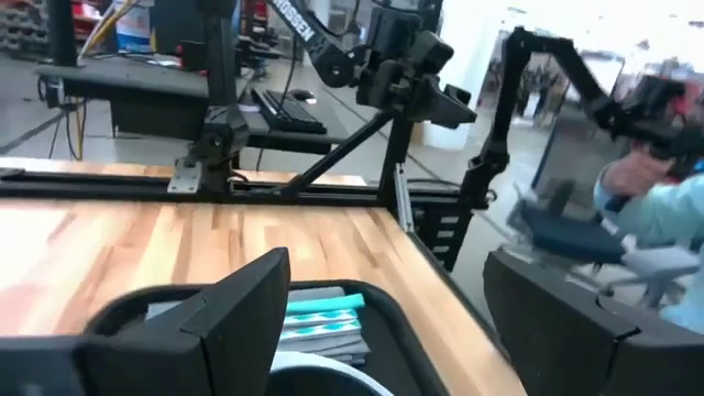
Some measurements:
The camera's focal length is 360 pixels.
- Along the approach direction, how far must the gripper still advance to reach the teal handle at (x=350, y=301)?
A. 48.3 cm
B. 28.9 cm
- B. 28.9 cm
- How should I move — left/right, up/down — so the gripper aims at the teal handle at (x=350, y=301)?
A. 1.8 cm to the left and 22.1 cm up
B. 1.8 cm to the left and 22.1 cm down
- B. 1.8 cm to the left and 22.1 cm down
